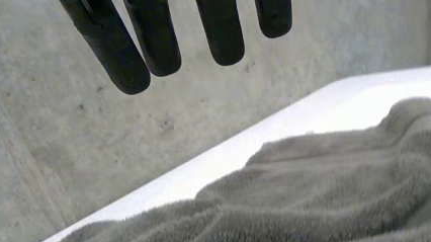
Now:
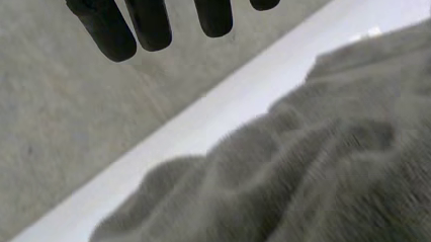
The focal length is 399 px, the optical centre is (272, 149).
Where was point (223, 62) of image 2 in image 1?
[152, 160]
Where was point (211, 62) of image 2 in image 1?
[138, 159]
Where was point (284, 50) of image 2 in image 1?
[227, 157]
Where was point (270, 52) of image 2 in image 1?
[211, 155]
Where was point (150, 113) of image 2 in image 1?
[42, 216]
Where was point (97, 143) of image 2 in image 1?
out of view
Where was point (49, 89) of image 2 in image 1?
out of view
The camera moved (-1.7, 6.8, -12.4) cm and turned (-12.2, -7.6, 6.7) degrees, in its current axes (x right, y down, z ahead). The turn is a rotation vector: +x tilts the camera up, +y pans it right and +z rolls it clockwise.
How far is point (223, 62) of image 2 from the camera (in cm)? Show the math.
In image 1: (152, 160)
Lens distortion: small
Without the rotation = (152, 160) rotated by (12.2, 7.6, -6.7) degrees = (204, 86)
Shift in y = 86 − 62 = 24 px
Pixels from centre = 86 − 149 = -63 px
Depth = (focal length × move down − pixels from centre × move ahead) / shift = (399 × 6.8 − (-63) × (-12.4)) / 24 = (2713.2 − 781.2) / 24 = 1932 / 24 = 80.5 cm
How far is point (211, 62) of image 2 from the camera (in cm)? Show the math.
In image 1: (138, 159)
Lens distortion: small
Without the rotation = (138, 159) rotated by (12.2, 7.6, -6.7) degrees = (190, 87)
Shift in y = 87 − 62 = 25 px
Pixels from centre = 87 − 149 = -62 px
Depth = (focal length × move down − pixels from centre × move ahead) / shift = (399 × 6.8 − (-62) × (-12.4)) / 25 = (2713.2 − 768.8) / 25 = 1944.4 / 25 = 77.8 cm
